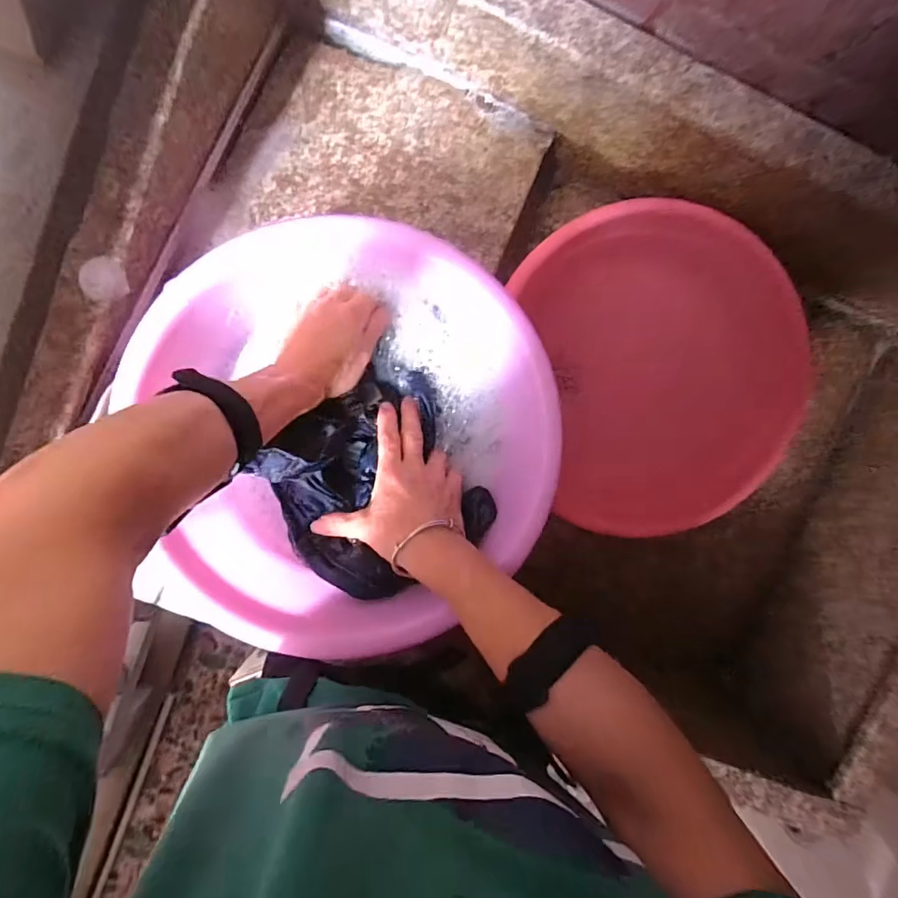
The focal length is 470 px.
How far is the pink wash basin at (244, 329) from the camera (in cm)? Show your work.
Edges: (106, 407), (558, 407)
Physical span ≈ 37.3 cm
Span in the image = 558 − 106 = 452 px
Distance from the camera = focal length × physical span / span in the image = 470 × 37.3 / 452 = 38.8 cm
